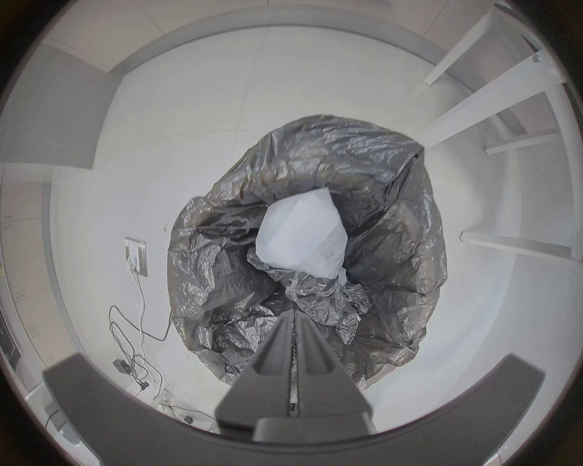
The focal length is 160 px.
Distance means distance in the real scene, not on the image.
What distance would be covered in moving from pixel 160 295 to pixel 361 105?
2.602 ft

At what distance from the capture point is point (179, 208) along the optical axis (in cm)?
35.6

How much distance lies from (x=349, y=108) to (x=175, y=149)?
18.31 inches

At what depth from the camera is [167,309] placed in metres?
0.40

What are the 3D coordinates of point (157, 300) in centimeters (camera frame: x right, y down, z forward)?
(-44.3, 22.3, 39.7)

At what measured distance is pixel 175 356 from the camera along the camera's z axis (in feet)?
1.40

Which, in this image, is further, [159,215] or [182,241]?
[159,215]

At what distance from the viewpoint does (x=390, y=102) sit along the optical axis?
291mm

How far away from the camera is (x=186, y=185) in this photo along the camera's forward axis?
0.35 metres

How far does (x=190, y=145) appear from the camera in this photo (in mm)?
335

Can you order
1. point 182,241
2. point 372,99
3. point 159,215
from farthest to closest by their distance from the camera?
point 159,215, point 372,99, point 182,241

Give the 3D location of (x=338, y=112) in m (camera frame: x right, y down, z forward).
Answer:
(0.112, -0.287, 0.307)

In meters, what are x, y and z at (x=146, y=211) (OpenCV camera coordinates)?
(-0.431, -0.065, 0.362)

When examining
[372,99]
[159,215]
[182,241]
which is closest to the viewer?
[182,241]

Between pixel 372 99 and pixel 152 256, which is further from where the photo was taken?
pixel 152 256

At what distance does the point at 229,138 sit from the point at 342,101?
290 millimetres

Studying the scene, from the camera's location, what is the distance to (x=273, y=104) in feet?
1.02

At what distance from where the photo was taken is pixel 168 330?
16.07 inches

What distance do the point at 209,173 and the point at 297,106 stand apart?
0.881ft

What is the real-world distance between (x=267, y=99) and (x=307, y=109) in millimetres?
102

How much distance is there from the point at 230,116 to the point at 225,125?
0.091 ft

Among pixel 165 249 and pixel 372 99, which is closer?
pixel 372 99

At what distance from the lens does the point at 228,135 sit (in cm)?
32.8
